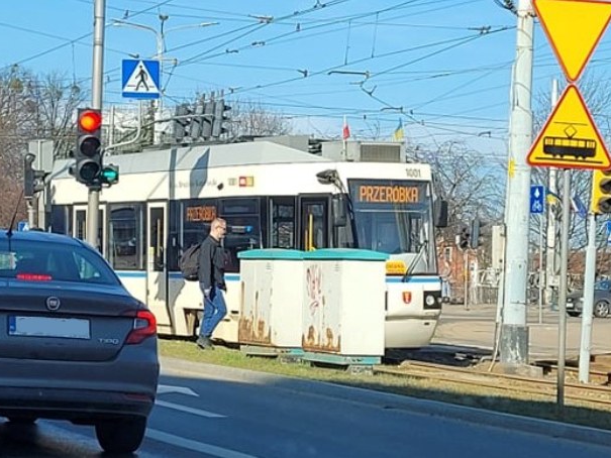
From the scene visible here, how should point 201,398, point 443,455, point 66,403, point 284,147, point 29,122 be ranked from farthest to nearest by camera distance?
point 29,122 > point 284,147 > point 201,398 > point 443,455 > point 66,403

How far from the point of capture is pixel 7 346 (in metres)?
8.31

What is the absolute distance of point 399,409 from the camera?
44.4 feet

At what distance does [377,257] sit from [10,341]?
31.9 ft

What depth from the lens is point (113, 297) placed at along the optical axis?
348 inches

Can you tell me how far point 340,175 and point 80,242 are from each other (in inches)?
427

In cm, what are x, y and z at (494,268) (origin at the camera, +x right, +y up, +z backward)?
(319, -67, -2257)

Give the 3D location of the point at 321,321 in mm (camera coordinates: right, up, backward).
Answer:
(218, -1246, -18016)

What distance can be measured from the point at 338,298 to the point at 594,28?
6.34m

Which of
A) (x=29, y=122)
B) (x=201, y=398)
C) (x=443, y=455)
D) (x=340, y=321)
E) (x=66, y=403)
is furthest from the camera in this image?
(x=29, y=122)

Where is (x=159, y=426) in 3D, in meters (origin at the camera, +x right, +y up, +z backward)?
(-1.23, -1.66, -11.26)

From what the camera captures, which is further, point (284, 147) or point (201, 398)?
point (284, 147)

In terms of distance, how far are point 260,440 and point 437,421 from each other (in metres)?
2.57

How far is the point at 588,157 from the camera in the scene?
41.7 ft

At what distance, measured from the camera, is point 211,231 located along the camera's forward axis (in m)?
20.0

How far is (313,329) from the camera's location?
18.2 metres

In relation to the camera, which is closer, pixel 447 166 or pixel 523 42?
pixel 523 42

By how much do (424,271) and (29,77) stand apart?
49443 millimetres

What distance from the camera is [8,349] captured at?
8.31 m

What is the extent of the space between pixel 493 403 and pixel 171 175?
1149 cm

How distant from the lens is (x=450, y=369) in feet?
62.7

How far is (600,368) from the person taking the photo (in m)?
21.3

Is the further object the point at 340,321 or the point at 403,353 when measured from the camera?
the point at 403,353
